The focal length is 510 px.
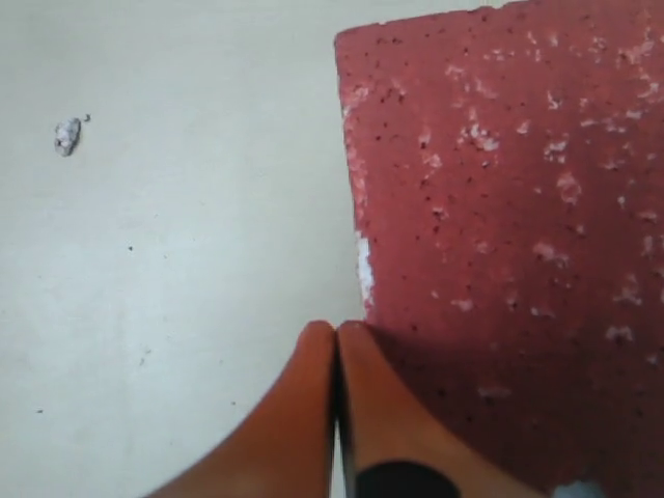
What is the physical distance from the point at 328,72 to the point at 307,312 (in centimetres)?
9.7

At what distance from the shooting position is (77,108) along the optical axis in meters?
0.204

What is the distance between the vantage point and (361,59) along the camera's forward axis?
127 millimetres

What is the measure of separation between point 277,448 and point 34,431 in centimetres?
17.0

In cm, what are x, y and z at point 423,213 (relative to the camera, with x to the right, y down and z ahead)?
(2.1, -0.3, 11.7)

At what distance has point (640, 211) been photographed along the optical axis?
111 mm

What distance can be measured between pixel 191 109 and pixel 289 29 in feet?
0.169

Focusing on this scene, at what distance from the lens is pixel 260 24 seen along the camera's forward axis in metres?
0.209

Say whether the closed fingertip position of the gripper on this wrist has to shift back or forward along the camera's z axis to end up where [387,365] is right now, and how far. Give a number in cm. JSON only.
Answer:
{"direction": "back", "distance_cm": 2.6}

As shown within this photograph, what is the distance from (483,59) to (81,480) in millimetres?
200

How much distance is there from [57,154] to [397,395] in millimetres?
177

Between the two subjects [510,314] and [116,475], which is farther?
[116,475]

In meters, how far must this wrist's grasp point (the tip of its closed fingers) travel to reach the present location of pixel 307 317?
0.081

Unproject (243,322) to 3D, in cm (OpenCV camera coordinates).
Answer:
(-3.4, 3.8, 19.9)

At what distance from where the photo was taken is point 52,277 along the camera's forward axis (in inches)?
7.81

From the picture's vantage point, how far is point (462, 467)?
6.3 centimetres

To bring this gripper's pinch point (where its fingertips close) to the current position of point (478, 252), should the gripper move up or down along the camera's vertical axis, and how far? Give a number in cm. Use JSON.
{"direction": "up", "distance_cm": 2.6}

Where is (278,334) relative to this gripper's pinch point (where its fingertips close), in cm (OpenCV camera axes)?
(-2.2, 1.1, 7.9)

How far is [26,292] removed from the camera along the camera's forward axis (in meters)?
0.198

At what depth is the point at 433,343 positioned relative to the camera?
111 mm

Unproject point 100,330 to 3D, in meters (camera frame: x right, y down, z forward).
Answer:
(-0.088, 0.040, 0.197)

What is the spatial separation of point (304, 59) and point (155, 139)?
68 mm

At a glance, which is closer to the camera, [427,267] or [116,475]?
[427,267]

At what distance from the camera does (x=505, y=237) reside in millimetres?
113
